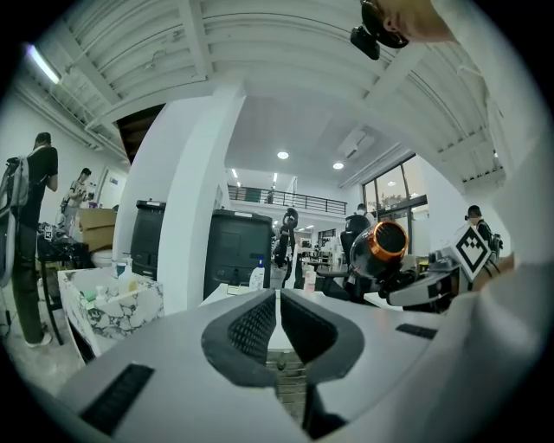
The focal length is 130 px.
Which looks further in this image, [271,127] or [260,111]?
[271,127]

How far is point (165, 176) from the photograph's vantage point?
114.3 cm

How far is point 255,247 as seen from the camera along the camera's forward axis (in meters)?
1.03

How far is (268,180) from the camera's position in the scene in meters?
6.76

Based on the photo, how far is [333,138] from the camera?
465.8cm

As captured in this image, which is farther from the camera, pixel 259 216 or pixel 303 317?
pixel 259 216

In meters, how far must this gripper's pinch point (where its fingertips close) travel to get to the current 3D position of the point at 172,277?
0.82

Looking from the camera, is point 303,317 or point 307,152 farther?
point 307,152

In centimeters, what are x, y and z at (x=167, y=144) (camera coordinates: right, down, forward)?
(-128.9, -91.7, 111.1)

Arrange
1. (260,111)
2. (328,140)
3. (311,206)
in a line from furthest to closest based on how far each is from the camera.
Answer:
(311,206) → (328,140) → (260,111)

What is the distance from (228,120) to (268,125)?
4455mm

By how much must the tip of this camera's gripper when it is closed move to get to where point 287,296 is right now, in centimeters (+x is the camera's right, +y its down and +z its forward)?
(-0.1, 0.4, -1.6)

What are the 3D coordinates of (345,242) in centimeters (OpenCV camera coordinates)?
(74.6, 22.3, 134.2)

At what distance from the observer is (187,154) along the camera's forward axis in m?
0.71

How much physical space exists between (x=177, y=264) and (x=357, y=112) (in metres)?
5.95

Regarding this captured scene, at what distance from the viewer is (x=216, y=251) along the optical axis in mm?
941

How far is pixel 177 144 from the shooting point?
3.802 feet

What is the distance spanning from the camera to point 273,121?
4114mm

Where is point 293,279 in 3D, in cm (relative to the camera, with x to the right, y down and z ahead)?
(9.9, 35.9, 78.7)

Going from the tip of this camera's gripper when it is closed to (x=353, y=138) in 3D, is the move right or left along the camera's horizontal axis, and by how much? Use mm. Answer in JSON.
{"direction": "right", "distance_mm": 3154}

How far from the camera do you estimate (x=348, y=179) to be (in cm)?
680.1

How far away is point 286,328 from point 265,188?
7.28 meters

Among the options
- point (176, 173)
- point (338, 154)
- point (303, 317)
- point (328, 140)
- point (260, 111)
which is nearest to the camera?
point (303, 317)

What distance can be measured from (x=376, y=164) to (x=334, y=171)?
7.398 feet

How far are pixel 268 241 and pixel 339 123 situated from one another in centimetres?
539.9

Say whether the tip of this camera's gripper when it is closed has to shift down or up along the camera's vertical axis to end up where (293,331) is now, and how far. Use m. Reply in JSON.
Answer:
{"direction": "down", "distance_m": 0.033}

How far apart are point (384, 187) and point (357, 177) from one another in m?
1.54
